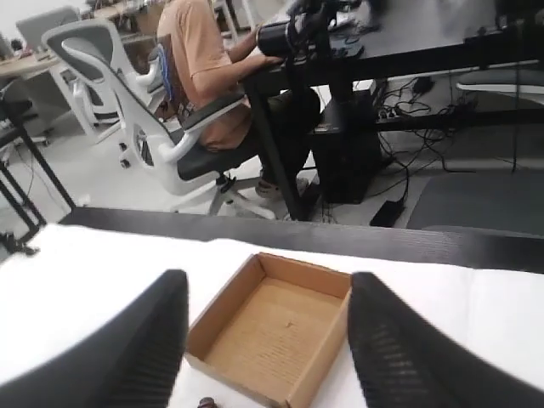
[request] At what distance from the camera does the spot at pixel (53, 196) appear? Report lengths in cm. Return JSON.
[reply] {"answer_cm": 267}
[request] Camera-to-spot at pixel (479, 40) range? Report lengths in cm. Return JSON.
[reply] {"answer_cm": 109}
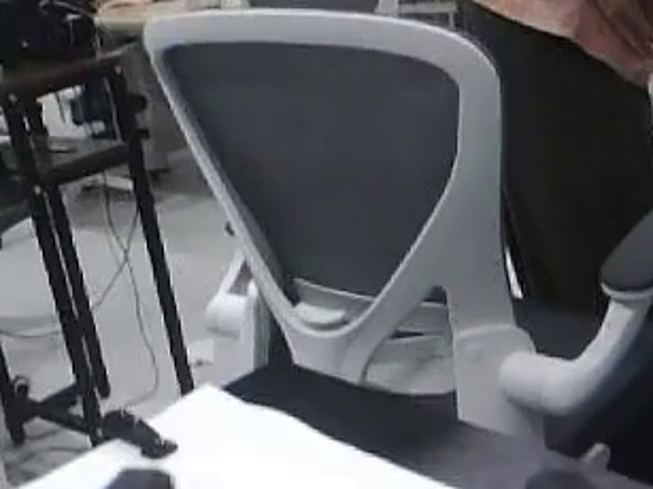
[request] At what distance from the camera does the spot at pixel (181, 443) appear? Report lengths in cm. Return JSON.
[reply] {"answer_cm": 77}
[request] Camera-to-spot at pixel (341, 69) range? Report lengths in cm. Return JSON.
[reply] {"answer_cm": 104}
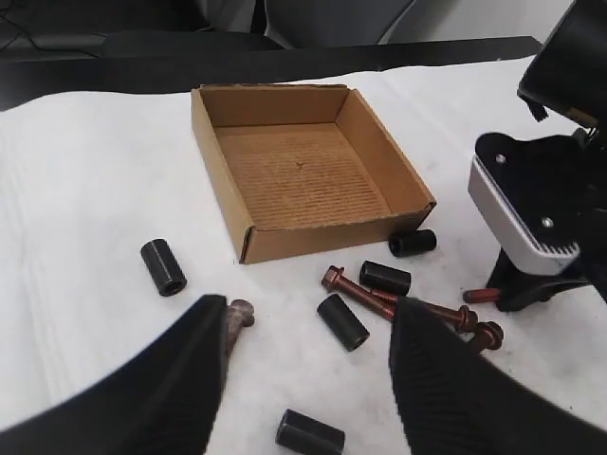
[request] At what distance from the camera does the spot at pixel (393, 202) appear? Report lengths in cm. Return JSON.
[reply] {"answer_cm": 40}
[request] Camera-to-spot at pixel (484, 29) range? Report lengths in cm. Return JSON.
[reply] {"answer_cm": 87}
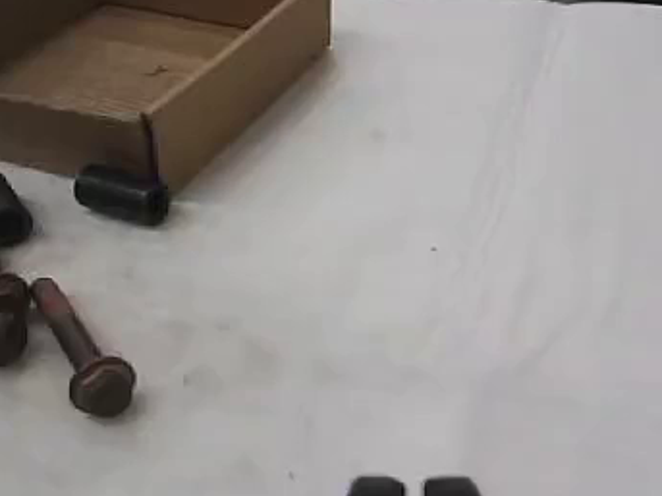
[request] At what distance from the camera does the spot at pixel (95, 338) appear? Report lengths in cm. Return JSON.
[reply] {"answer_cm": 33}
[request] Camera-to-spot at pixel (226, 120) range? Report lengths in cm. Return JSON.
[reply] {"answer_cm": 42}
